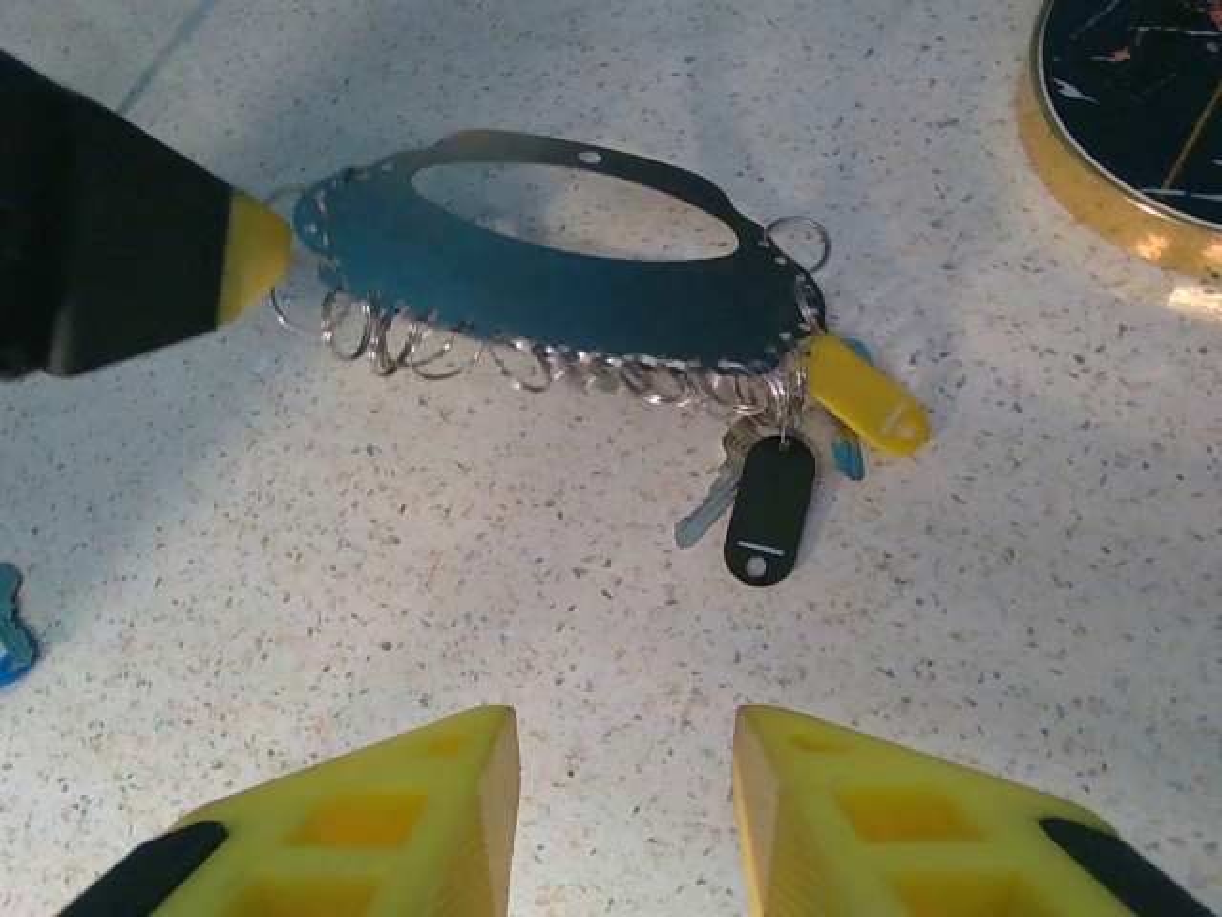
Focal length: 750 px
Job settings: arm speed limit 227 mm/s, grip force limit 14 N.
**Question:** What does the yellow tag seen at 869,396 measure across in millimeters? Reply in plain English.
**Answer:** Around 20 mm, I'd say.

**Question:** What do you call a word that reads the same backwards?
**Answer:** A palindrome

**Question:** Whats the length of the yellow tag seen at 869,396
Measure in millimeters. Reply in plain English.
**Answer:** 44 mm, roughly.

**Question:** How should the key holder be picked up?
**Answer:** Grasp it by the thin rim above the oval opening and lift slowly so the rings and keys don't snag.

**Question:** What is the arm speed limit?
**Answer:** 227 mm/s

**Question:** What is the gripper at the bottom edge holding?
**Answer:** Nothing, its jaws are open and empty.

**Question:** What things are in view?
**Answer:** A dark key holder with metal rings, keys and tags, a round gold-rimmed object, another key at the left, and yellow gripper jaws on a speckled surface.

